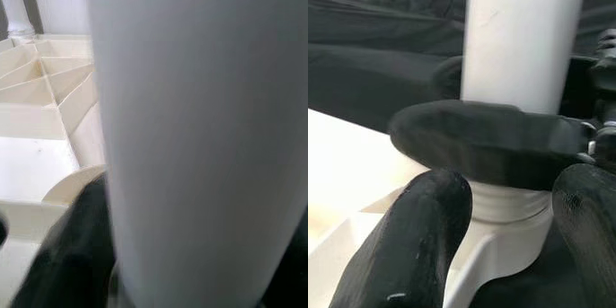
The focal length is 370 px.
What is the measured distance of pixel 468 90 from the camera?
0.138 m

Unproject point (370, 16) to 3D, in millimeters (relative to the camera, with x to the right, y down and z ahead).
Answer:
(-111, -168, 454)

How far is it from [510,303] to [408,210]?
0.105m

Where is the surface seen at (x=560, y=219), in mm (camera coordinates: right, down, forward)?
(26, 17, 96)

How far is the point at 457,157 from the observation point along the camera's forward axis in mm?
129

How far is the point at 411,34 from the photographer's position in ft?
1.364

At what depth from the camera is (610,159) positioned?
11.1 centimetres

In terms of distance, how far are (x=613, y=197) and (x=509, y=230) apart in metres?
0.087

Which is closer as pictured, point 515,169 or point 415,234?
point 415,234

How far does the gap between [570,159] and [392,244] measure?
6.8 centimetres

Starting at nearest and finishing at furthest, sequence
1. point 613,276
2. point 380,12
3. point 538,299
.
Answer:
point 613,276
point 538,299
point 380,12

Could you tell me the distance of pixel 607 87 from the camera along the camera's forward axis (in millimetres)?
120

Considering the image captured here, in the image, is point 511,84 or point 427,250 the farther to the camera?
point 511,84

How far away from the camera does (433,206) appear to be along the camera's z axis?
0.077m

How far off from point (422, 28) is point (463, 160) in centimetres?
34.2

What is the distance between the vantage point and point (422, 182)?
89 millimetres

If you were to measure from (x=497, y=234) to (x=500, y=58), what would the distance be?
73mm

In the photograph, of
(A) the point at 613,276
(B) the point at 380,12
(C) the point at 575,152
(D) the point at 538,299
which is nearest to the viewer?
(A) the point at 613,276

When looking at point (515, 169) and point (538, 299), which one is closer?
point (515, 169)

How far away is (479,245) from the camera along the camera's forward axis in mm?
146

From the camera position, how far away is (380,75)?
1.076 feet

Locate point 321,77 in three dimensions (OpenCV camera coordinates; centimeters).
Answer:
(-12.0, -6.5, 32.1)

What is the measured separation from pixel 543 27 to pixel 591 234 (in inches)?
2.95
